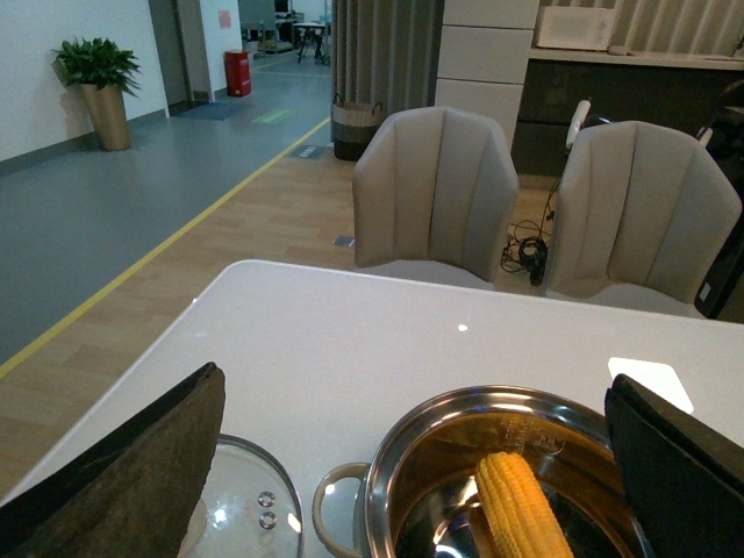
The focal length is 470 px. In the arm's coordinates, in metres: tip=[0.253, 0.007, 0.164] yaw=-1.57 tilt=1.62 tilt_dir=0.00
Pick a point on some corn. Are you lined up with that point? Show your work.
Corn: pixel (523, 523)
Going straight down, the gripper lands: below the picture
Error right in the picture ≈ 0.115 m
Error up in the picture ≈ 0.146 m
Picture right, in the arm's axes = (cos(yaw), sin(yaw)) = (cos(-1.57), sin(-1.57)) = (0.001, -1.000)
Picture up, in the arm's axes = (-sin(yaw), cos(yaw)) = (1.000, 0.001)
Move = error right × picture right + error up × picture up = 0.115 × (0.001, -1.000) + 0.146 × (1.000, 0.001) = (0.146, -0.115) m
Target = tip + move = (0.253, 0.007) + (0.146, -0.115) = (0.399, -0.108) m
Length of the move = √(0.146² + (-0.115)²) = 0.186 m
Lined up (within 0.02 m)? 0.186 ≥ 0.02, so no
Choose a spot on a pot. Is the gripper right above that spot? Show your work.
Pot: pixel (416, 508)
Going straight down, the gripper lands: below the picture
Error right in the picture ≈ 0.039 m
Error up in the picture ≈ 0.176 m
Picture right, in the arm's axes = (cos(yaw), sin(yaw)) = (cos(-1.57), sin(-1.57)) = (0.001, -1.000)
Picture up, in the arm's axes = (-sin(yaw), cos(yaw)) = (1.000, 0.001)
Move = error right × picture right + error up × picture up = 0.039 × (0.001, -1.000) + 0.176 × (1.000, 0.001) = (0.176, -0.039) m
Target = tip + move = (0.253, 0.007) + (0.176, -0.039) = (0.429, -0.032) m
Length of the move = √(0.176² + (-0.039)²) = 0.180 m
Lined up (within 0.02 m)? 0.180 ≥ 0.02, so no
